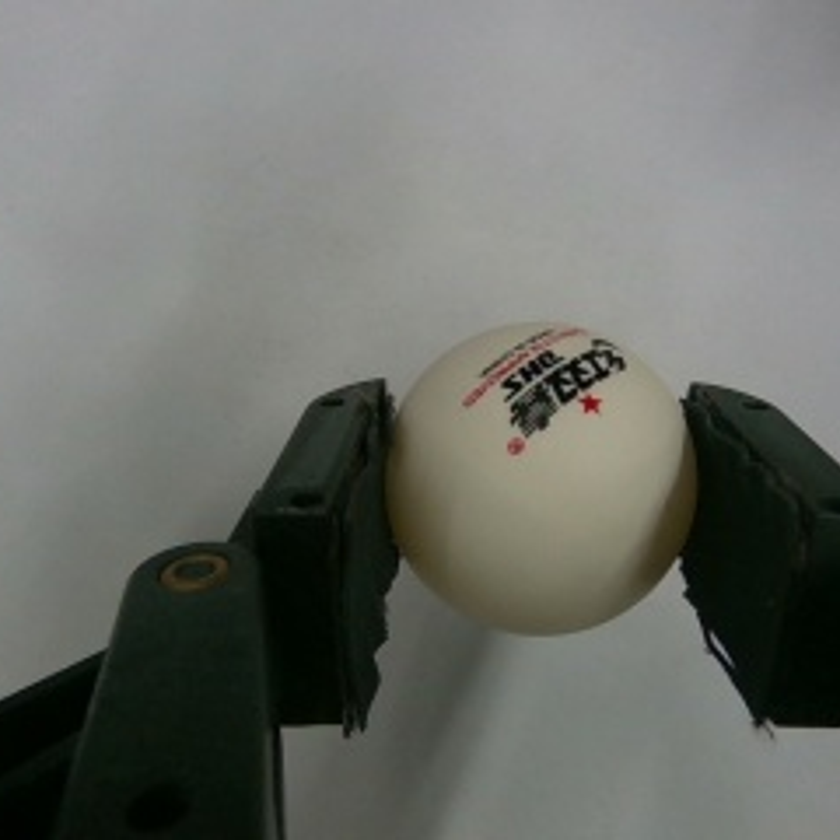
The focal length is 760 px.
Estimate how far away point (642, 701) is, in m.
0.15
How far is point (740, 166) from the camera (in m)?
0.17
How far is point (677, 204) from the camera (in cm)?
16.8
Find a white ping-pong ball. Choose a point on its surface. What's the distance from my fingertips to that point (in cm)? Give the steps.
Where the fingertips would meet: pixel (534, 464), depth: about 11.2 cm
White ping-pong ball: pixel (540, 477), depth: about 7.3 cm
Ahead = object depth - fingertip depth = 7.3 - 11.2 = -3.9 cm
Right of the fingertips: about -0.3 cm
Down from the fingertips: about -0.1 cm
Distance = sqrt(ahead^2 + right^2 + down^2) = sqrt((-3.9)^2 + (-0.3)^2 + (-0.1)^2) = 3.9 cm
